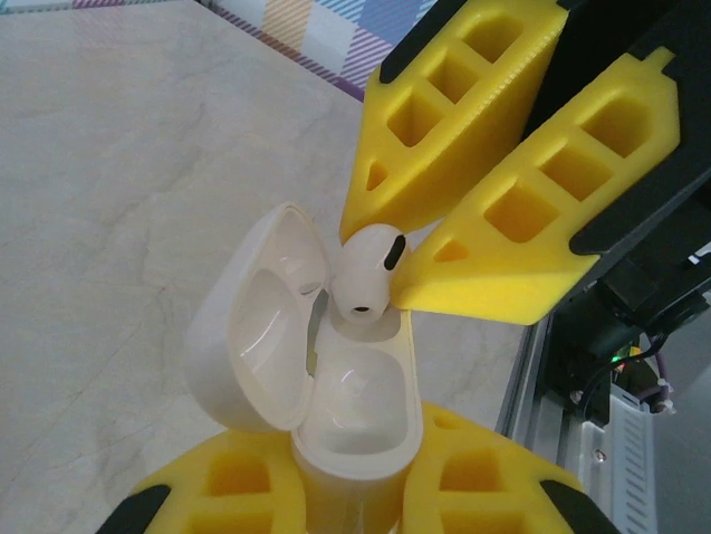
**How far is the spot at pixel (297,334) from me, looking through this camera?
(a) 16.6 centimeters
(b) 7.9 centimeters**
(b) 7.9 centimeters

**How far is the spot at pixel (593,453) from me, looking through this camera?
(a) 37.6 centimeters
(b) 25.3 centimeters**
(a) 37.6 centimeters

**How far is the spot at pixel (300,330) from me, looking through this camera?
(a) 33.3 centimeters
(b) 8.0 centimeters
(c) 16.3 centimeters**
(b) 8.0 centimeters

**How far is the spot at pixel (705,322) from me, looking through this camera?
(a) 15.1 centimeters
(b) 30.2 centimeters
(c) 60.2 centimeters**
(c) 60.2 centimeters

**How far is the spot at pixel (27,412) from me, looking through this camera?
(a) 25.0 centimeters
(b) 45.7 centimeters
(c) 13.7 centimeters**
(a) 25.0 centimeters

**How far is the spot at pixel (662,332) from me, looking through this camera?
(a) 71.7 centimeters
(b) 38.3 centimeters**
(b) 38.3 centimeters

